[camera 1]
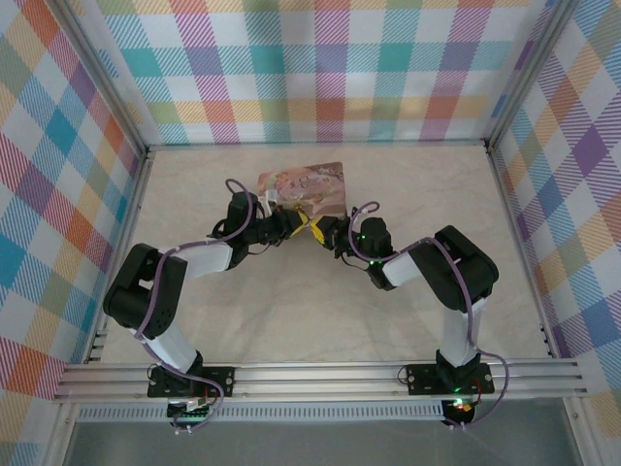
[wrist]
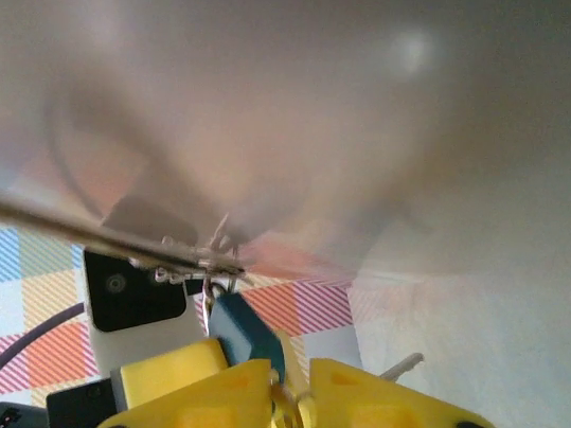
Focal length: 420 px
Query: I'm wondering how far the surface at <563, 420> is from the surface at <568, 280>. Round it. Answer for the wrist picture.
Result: 7 cm.
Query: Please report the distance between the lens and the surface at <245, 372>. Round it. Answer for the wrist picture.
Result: 8 cm.
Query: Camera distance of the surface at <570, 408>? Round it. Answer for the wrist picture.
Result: 17 cm.
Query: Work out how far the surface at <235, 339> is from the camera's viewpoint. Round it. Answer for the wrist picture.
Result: 11 cm.
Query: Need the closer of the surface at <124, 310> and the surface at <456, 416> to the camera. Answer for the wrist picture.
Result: The surface at <456, 416>.
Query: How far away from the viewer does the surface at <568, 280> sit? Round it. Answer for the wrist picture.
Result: 16 cm.
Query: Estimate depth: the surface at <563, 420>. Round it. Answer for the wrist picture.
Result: 18 cm.
